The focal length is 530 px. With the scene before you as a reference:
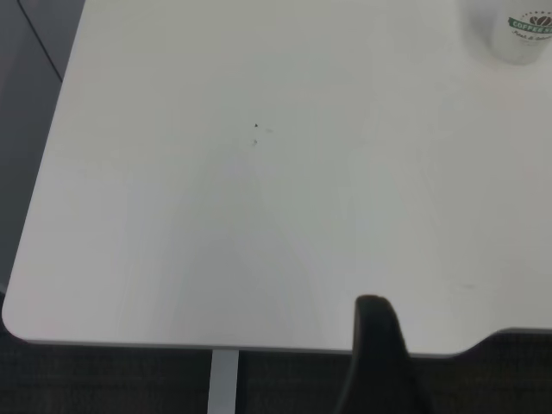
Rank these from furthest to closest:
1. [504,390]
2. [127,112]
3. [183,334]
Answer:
[504,390] > [127,112] > [183,334]

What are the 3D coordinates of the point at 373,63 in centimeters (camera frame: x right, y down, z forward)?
(10.3, -17.0, 60.0)

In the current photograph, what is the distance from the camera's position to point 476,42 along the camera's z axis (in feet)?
2.002

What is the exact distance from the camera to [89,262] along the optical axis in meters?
0.503

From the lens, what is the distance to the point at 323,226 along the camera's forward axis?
51.5 cm

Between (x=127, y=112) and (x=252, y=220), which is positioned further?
(x=127, y=112)

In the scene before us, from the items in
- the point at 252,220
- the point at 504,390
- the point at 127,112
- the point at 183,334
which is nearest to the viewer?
the point at 183,334

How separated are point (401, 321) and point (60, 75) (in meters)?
0.933

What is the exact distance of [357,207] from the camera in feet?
1.716

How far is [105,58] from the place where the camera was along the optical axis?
1.996ft

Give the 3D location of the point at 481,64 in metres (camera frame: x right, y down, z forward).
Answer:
(0.223, -0.167, 0.597)

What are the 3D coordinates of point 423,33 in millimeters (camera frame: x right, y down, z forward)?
(164, -209, 617)

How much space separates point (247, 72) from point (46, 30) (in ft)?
2.022

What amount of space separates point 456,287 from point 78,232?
0.362 metres

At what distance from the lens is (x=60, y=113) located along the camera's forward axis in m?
0.576

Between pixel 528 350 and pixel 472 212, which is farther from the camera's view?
pixel 528 350

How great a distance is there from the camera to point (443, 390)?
4.162ft

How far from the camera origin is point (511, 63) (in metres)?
0.595

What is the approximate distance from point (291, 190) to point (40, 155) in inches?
27.64

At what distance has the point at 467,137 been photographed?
0.556 m

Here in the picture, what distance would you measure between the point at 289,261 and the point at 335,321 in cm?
7.0

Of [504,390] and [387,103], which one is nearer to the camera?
[387,103]

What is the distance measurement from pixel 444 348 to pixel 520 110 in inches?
10.84
